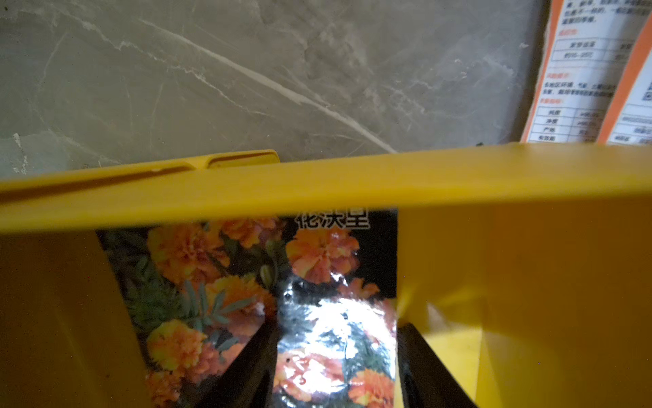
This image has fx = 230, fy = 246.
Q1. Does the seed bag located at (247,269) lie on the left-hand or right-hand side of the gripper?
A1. Left!

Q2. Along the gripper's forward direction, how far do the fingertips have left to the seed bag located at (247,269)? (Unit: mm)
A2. About 14 mm along the axis.

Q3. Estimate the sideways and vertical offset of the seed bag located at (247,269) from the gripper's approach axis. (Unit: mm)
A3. Go 37 mm to the left and 20 mm up.

